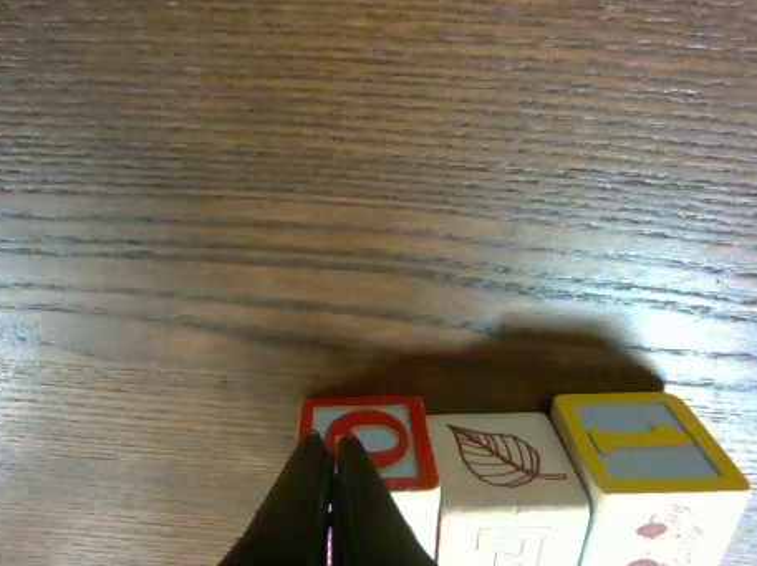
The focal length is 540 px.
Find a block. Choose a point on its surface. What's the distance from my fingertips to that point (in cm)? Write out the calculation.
Where the fingertips would meet: pixel (327, 463), depth ~ 9.5 cm
Block: pixel (666, 484), depth ~ 10.8 cm
Ahead = object depth - fingertip depth = 10.8 - 9.5 = 1.3 cm
Right of the fingertips ~ 6.9 cm
Down from the fingertips ~ 0.9 cm
Distance = sqrt(ahead**2 + right**2 + down**2) = sqrt(1.3**2 + 6.9**2 + 0.9**2) = 7.1 cm
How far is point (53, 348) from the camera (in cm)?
12.8
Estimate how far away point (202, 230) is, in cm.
11.5
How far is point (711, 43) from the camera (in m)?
0.098
